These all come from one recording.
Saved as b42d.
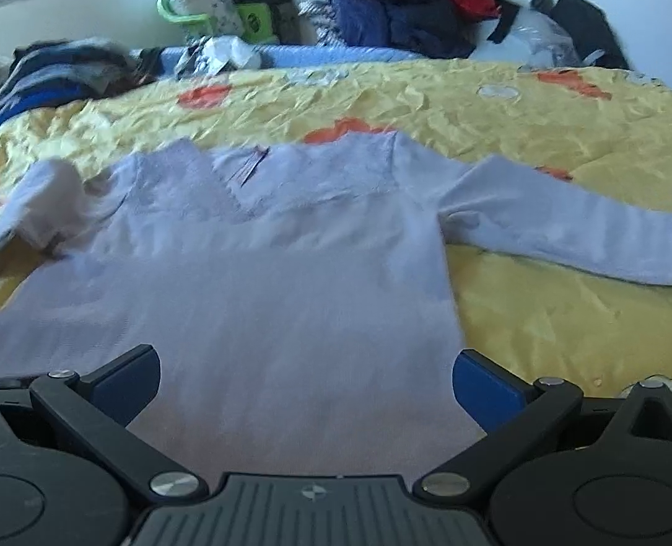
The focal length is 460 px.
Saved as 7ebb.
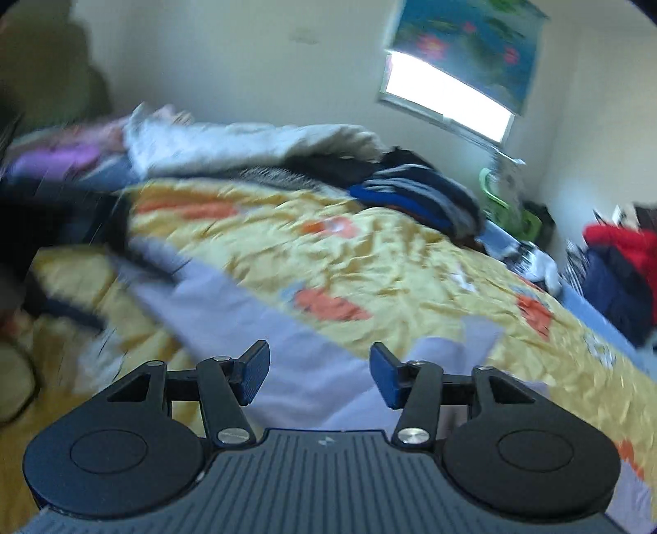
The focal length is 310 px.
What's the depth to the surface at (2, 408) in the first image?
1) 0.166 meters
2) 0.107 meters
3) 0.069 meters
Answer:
3
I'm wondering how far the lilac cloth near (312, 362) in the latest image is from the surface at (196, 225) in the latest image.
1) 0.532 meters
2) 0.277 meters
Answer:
2
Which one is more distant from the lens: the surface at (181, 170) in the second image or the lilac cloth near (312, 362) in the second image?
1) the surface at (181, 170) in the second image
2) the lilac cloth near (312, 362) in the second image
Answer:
1
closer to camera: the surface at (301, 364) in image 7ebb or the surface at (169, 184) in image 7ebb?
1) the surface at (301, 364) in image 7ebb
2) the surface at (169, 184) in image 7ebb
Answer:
1
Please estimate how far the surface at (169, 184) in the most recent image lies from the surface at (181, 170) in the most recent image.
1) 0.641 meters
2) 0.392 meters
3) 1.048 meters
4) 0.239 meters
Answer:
4
